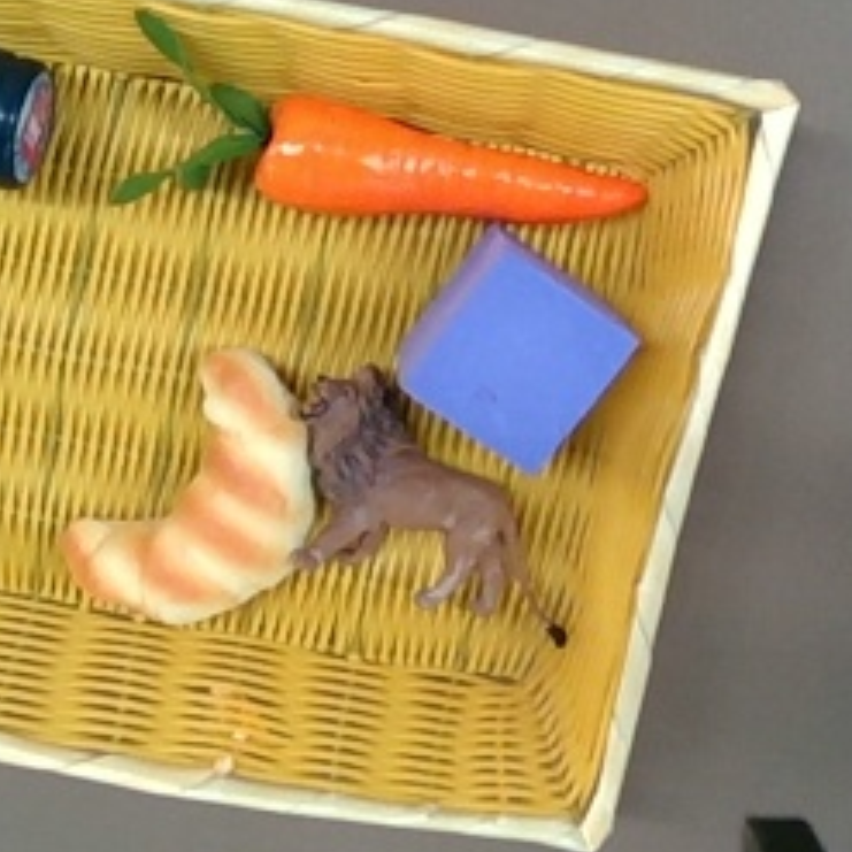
If the carrot were pulled directly toward the purple block seen at (515, 353), would it move to the left or right in the image? Answer in JSON.
=> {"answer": "right"}
After a left-right flip of the image, is the purple block seen at (515, 353) to the left or right of the carrot? Answer in JSON.
=> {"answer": "left"}
